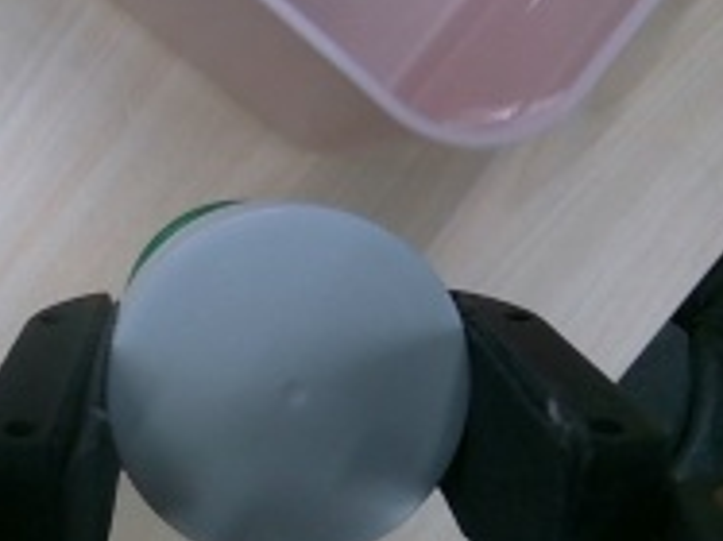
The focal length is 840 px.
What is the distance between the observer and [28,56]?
0.252 m

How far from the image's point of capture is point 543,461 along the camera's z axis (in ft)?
0.264

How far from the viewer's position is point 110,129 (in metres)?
0.262

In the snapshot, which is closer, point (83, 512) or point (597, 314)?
point (83, 512)

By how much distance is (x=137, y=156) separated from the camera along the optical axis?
0.870 feet

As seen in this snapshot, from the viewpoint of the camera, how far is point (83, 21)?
0.841 feet

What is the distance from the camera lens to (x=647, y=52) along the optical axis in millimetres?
313

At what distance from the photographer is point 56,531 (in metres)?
0.069

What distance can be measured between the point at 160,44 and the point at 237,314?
197 millimetres

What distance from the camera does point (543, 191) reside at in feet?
1.006

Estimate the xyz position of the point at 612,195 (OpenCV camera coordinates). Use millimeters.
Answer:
(85, -26, 315)

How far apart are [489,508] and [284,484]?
0.021 m

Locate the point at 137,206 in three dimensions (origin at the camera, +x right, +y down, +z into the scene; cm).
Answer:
(-7.3, -2.1, 26.7)

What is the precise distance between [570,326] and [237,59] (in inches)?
6.50

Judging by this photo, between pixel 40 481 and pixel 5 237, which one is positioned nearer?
pixel 40 481

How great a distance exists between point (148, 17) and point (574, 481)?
20.5 centimetres

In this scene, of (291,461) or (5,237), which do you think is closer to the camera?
(291,461)

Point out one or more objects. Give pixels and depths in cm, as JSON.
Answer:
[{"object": "small round container", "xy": [288, 380], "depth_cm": 9.0}]
